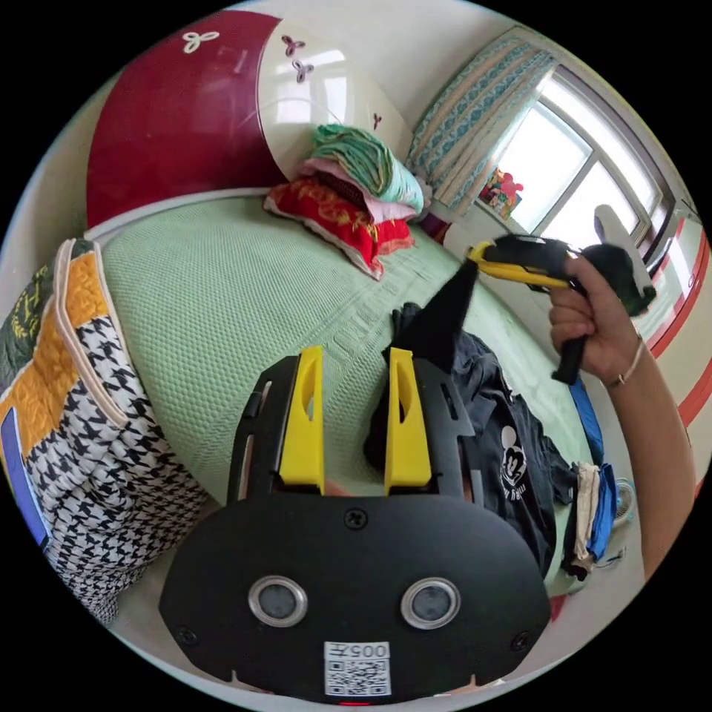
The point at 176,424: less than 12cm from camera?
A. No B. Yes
A
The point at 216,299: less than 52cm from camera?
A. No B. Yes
B
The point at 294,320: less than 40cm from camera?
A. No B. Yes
B
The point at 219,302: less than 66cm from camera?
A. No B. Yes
B
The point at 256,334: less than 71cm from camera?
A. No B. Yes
B
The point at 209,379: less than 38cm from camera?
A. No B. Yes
B
